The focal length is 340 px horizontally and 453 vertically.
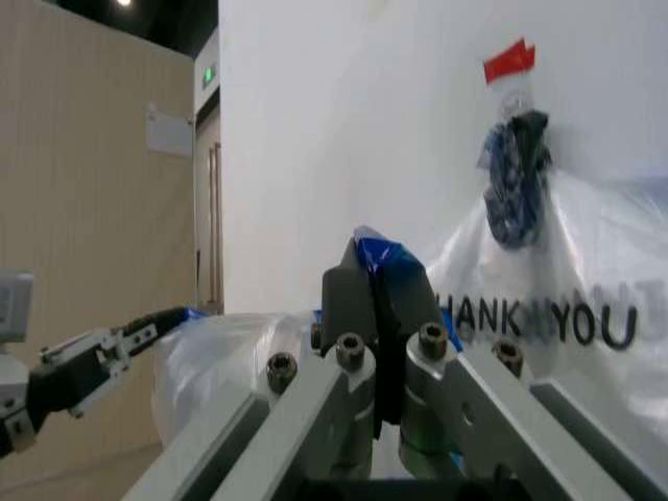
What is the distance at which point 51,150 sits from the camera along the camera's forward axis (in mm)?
1762

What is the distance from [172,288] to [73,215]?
0.59 meters

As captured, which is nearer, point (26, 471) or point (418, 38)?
point (418, 38)

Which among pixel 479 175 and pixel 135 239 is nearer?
pixel 479 175

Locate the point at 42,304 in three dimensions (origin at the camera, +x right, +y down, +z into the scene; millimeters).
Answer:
(-1446, 186, 1683)

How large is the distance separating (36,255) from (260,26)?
1.60 meters

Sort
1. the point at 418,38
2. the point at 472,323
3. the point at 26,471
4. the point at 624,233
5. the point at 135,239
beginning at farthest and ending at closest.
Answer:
the point at 135,239 > the point at 26,471 > the point at 418,38 > the point at 472,323 > the point at 624,233

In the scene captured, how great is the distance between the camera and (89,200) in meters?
1.85

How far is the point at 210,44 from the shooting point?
12.957 ft

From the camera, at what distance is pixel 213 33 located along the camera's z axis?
12.920ft

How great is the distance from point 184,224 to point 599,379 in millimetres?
2268

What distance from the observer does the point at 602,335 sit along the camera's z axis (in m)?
0.29

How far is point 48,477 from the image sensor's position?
1604mm

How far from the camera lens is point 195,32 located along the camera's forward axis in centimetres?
410.1

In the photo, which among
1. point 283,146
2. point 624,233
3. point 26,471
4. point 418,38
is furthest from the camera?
point 26,471

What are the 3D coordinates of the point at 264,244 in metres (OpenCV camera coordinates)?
(-0.157, -0.017, 0.807)

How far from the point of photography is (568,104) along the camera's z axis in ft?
1.23

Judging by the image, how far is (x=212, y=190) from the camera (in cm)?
368.4

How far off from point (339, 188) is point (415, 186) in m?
0.16

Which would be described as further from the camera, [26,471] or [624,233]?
[26,471]

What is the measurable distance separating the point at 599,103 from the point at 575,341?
19.1 centimetres

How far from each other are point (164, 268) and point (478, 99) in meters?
2.07

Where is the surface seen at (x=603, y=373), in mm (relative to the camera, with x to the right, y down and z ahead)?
(237, 77, 291)
